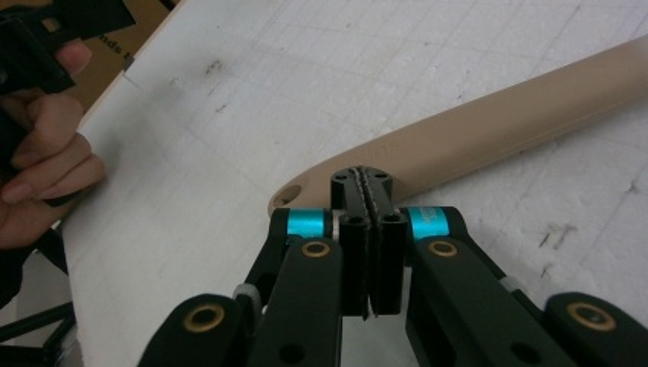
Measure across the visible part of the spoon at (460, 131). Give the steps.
Actual size ≈ 2.1 cm
Opposite edges: (451, 109), (476, 171)
Apparent size = √((476 − 451)² + (171 − 109)²) = 67 px
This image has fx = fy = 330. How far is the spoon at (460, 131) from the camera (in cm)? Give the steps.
Distance from the camera = focal length × actual size ÷ apparent size = 330 × 2.1 ÷ 67 = 10.3 cm
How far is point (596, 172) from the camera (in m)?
0.088
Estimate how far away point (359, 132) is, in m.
0.140
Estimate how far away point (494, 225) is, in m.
0.095
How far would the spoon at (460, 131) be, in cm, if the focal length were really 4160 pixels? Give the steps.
Distance from the camera = focal length × actual size ÷ apparent size = 4160 × 2.1 ÷ 67 = 130.4 cm
